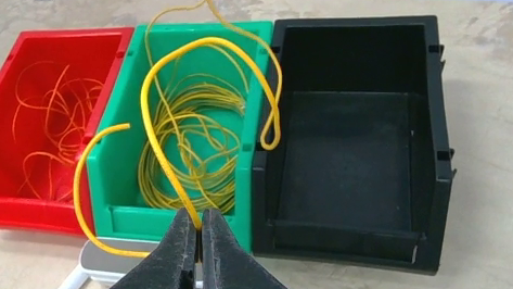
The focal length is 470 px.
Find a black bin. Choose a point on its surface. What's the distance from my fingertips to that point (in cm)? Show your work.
Where the fingertips would meet: at (198, 217), depth: about 15.0 cm
Black bin: at (353, 177), depth: about 37.5 cm
Forward = object depth - fingertip depth = 37.5 - 15.0 = 22.5 cm
Right of the fingertips: about 12.0 cm
Down from the fingertips: about -0.9 cm
Straight-line distance = sqrt(forward^2 + right^2 + down^2) = sqrt(22.5^2 + 12.0^2 + (-0.9)^2) = 25.5 cm
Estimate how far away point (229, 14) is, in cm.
51.4
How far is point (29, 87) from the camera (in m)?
0.441
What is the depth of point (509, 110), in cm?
37.9
